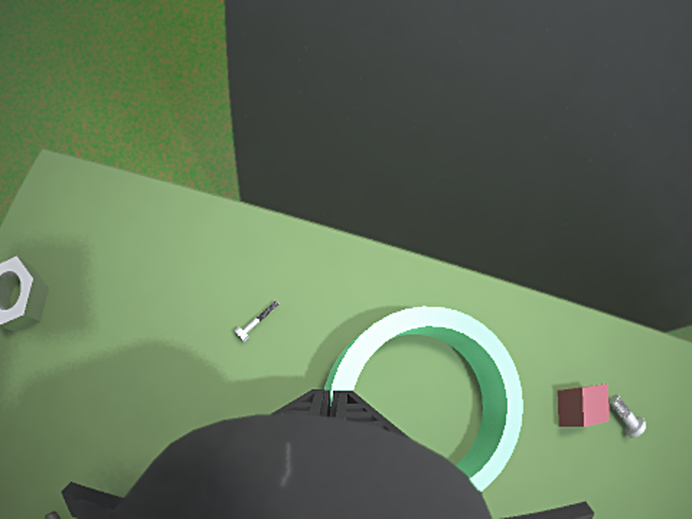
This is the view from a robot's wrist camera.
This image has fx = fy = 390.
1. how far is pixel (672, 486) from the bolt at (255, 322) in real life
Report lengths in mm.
327
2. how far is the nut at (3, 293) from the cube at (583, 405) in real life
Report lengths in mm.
318
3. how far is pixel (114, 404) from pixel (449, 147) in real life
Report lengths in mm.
542
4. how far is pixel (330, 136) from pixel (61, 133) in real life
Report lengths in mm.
1212
